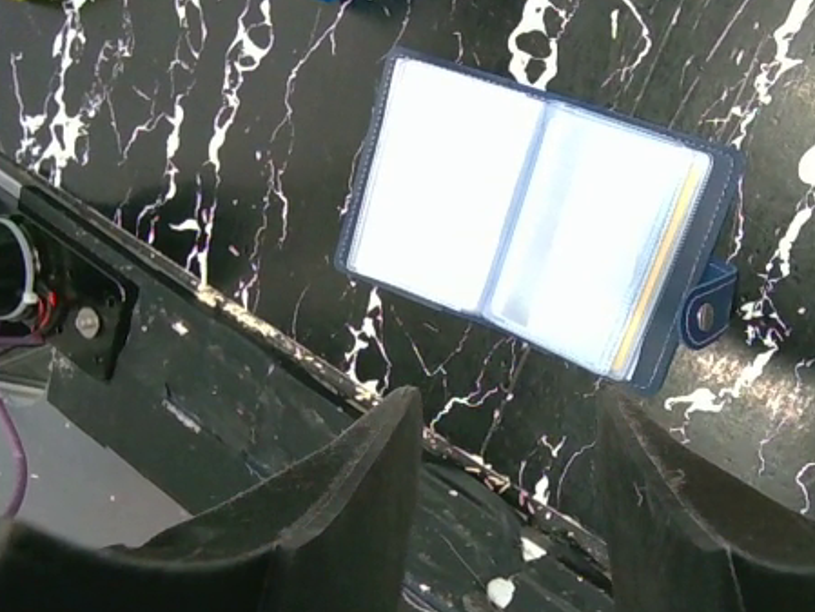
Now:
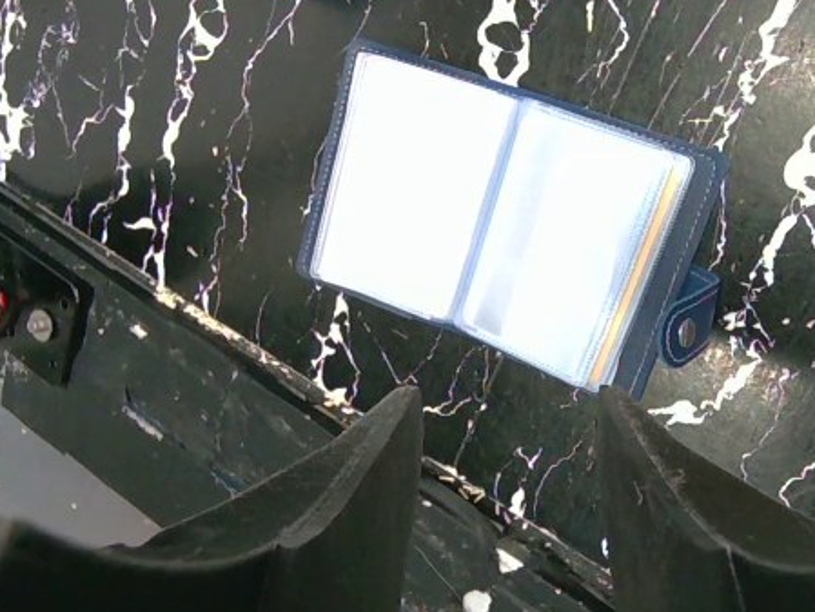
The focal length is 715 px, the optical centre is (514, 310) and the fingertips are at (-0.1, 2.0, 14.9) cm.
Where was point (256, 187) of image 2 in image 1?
[297, 189]
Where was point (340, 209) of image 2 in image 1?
[376, 208]
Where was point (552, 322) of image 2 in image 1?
[576, 312]
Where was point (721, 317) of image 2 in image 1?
[739, 307]
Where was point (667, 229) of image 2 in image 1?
[687, 222]
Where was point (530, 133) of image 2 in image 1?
[557, 133]
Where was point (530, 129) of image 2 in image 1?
[557, 130]
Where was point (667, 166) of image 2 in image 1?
[686, 162]
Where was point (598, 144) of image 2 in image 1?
[621, 142]
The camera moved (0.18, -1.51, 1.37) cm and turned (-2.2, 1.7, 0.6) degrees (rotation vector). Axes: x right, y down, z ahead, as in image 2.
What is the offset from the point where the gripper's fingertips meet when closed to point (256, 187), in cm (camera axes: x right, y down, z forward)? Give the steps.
Match in image 1: (297, 189)
Lens distortion: small
Without the rotation = (297, 189) rotated by (2.2, -1.7, -0.6) degrees = (271, 162)
Shift in y = 162 - 187 = -25 px
Pixels from centre = 162 - 310 = -148 px
Depth = (focal length × move down - pixels from centre × move ahead) / shift = (715 × (-1.51) - (-148) × 1.37) / (-25) = (-1079.65 - (-202.76)) / (-25) = -876.89 / (-25) = 35.1 cm
Right of the camera = (x - centre x) × depth / focal length = (256 - 514) × 35.1 / 715 = -12.7 cm
Down from the camera = (y - centre y) × depth / focal length = (187 - 310) × 35.1 / 715 = -6.0 cm
From the fingertips = (right, down, depth) - fingertips = (-12.7, -6.0, 35.1) - (-0.1, 2.0, 14.9) = (-12.6, -8.0, 20.2) cm
Is that point where the fingertips would close? no
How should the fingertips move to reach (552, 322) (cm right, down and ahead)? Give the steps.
Match in image 1: (576, 312)
Lens distortion: small
Without the rotation = (576, 312) rotated by (2.2, -1.7, -0.6) degrees = (555, 284)
Shift in y = 284 - 322 = -38 px
Pixels from centre = 284 - 310 = -26 px
Depth = (focal length × move down - pixels from centre × move ahead) / shift = (715 × (-1.51) - (-26) × 1.37) / (-38) = (-1079.65 - (-35.62)) / (-38) = -1044.03 / (-38) = 27.5 cm
Right of the camera = (x - centre x) × depth / focal length = (552 - 514) × 27.5 / 715 = 1.5 cm
Down from the camera = (y - centre y) × depth / focal length = (322 - 310) × 27.5 / 715 = 0.5 cm
From the fingertips = (right, down, depth) - fingertips = (1.5, 0.5, 27.5) - (-0.1, 2.0, 14.9) = (1.6, -1.5, 12.6) cm
Is that point where the fingertips would close? no
